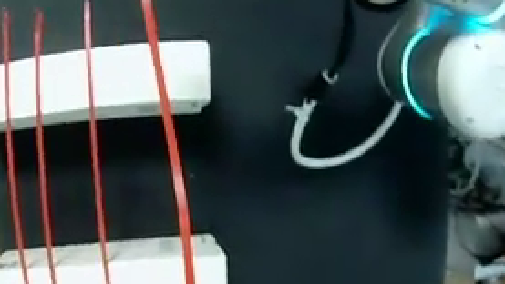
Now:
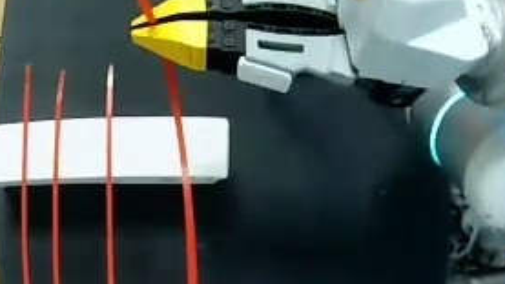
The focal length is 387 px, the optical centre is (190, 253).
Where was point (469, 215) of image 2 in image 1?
[469, 149]
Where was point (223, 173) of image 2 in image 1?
[206, 96]
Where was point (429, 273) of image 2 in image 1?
[429, 201]
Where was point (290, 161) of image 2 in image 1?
[278, 86]
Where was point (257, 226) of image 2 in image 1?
[248, 152]
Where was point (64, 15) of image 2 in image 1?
out of view
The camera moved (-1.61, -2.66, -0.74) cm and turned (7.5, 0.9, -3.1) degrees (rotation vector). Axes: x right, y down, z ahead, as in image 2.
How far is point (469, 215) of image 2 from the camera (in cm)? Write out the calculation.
Same point in image 1: (469, 149)
Lens distortion: too large to triangulate
Depth ≈ 114.4 cm
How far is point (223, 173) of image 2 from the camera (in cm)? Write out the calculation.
Same point in image 1: (206, 96)
Lens distortion: too large to triangulate
Depth ≈ 38.3 cm
